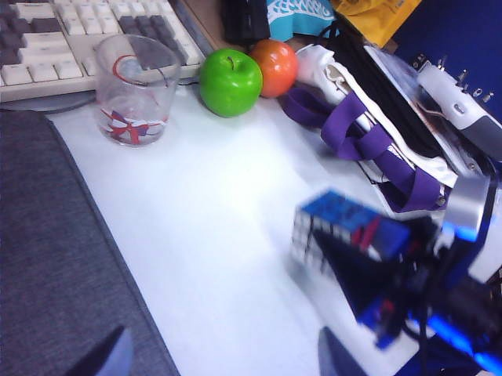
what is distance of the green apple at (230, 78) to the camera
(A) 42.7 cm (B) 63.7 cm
A

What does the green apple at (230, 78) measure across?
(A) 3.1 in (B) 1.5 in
A

